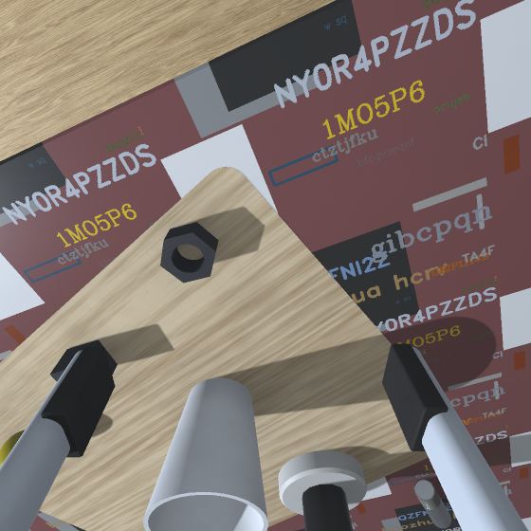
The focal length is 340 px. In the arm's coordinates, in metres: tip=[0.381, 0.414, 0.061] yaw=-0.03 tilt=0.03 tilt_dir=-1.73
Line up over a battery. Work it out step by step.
Battery: at (432, 503)
Spot straight below the gripper: (253, 224)
Error right in the picture ≈ 0.188 m
Error up in the picture ≈ -0.306 m
Picture right, in the arm's axes = (cos(yaw), sin(yaw)) = (cos(-0.03), sin(-0.03)) = (1.000, -0.030)
Picture up, in the arm's axes = (-sin(yaw), cos(yaw)) = (0.030, 1.000)
Move = error right × picture right + error up × picture up = 0.188 × (1.000, -0.030) + (-0.306) × (0.030, 1.000) = (0.179, -0.312) m
Target = tip + move = (0.381, 0.414) + (0.179, -0.312) = (0.560, 0.102) m
Distance to move = √(0.179² + (-0.312)²) = 0.360 m
Lined up before the move (within 0.02 m)? 0.360 ≥ 0.02, so no
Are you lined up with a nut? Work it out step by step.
Nut: at (183, 264)
Spot straight below the gripper: (253, 224)
Error right in the picture ≈ -0.045 m
Error up in the picture ≈ -0.025 m
Picture right, in the arm's axes = (cos(yaw), sin(yaw)) = (cos(-0.03), sin(-0.03)) = (1.000, -0.030)
Picture up, in the arm's axes = (-sin(yaw), cos(yaw)) = (0.030, 1.000)
Move = error right × picture right + error up × picture up = -0.045 × (1.000, -0.030) + (-0.025) × (0.030, 1.000) = (-0.046, -0.024) m
Target = tip + move = (0.381, 0.414) + (-0.046, -0.024) = (0.335, 0.390) m
Distance to move = √((-0.046)² + (-0.024)²) = 0.052 m
Lined up (within 0.02 m)? 0.052 ≥ 0.02, so no
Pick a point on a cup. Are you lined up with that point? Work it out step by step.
Cup: at (211, 466)
Spot straight below the gripper: (253, 224)
Error right in the picture ≈ -0.025 m
Error up in the picture ≈ -0.131 m
Picture right, in the arm's axes = (cos(yaw), sin(yaw)) = (cos(-0.03), sin(-0.03)) = (1.000, -0.030)
Picture up, in the arm's axes = (-sin(yaw), cos(yaw)) = (0.030, 1.000)
Move = error right × picture right + error up × picture up = -0.025 × (1.000, -0.030) + (-0.131) × (0.030, 1.000) = (-0.029, -0.130) m
Target = tip + move = (0.381, 0.414) + (-0.029, -0.130) = (0.352, 0.284) m
Distance to move = √((-0.029)² + (-0.130)²) = 0.133 m
Lined up (within 0.02 m)? 0.133 ≥ 0.02, so no
